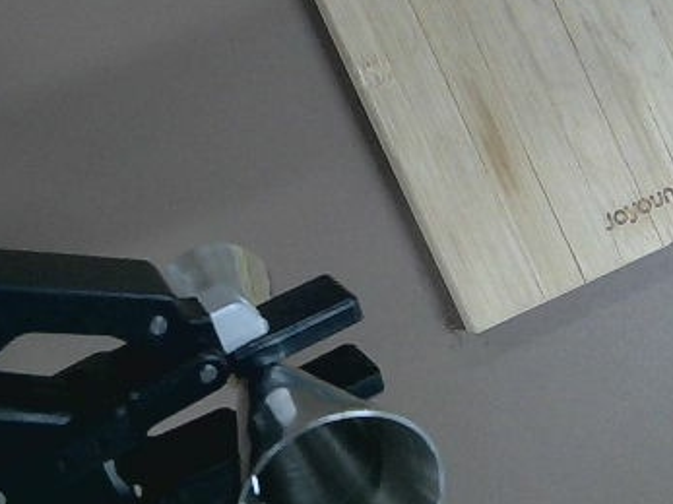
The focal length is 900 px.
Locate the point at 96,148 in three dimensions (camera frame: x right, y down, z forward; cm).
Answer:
(-12.7, -5.5, 46.8)

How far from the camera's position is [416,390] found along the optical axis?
480 mm

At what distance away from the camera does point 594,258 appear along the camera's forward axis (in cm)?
46.7

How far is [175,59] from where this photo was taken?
46.9 centimetres

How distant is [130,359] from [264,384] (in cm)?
3.6

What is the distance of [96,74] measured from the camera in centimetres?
46.7

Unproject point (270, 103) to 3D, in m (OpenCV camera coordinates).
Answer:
(-0.035, -0.078, 0.472)

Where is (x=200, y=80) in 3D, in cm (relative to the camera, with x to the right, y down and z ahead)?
(-7.2, -9.0, 47.0)

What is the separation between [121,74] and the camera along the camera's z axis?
46.8 cm

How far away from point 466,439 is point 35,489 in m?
0.304

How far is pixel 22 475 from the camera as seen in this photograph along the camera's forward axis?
215mm

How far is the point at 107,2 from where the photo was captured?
0.466m

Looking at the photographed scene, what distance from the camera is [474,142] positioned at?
1.517ft

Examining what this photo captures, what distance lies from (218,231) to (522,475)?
209 mm

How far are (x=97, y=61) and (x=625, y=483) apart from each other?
36.0cm

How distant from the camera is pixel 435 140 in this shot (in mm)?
461

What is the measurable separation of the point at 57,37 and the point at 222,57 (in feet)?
0.285

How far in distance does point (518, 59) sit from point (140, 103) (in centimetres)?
19.7
